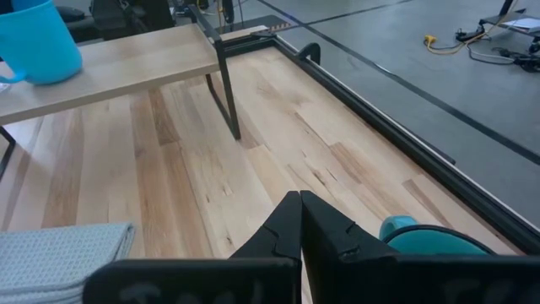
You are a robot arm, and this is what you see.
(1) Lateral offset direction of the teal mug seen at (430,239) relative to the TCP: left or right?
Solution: right
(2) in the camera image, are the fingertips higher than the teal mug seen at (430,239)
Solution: yes
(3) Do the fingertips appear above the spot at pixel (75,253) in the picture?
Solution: yes
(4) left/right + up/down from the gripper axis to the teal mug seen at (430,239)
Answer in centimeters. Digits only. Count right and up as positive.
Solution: (12.7, -9.6)
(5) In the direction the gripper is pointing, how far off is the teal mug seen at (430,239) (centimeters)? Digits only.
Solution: 9.7
